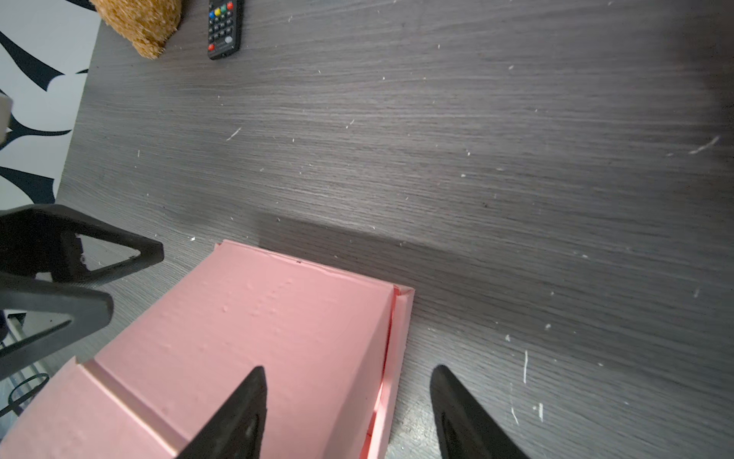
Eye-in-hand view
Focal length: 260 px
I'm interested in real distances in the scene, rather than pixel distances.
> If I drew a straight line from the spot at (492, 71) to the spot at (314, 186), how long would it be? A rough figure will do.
approximately 0.15 m
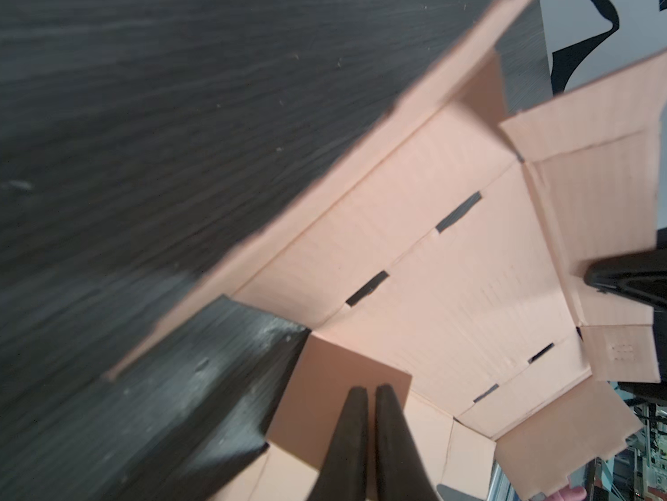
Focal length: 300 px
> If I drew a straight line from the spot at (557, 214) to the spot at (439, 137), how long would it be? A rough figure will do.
approximately 0.07 m
